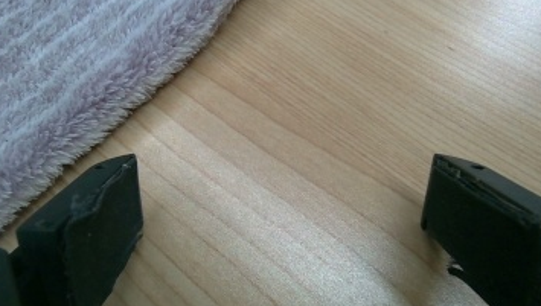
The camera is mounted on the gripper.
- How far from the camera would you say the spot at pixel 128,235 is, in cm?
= 8.2
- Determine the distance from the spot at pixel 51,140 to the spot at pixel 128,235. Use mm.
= 48
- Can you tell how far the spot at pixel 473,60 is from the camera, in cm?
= 13.6
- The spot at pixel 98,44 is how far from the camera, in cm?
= 11.6
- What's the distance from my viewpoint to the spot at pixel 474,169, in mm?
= 79
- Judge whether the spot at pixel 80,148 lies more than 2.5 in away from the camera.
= Yes.
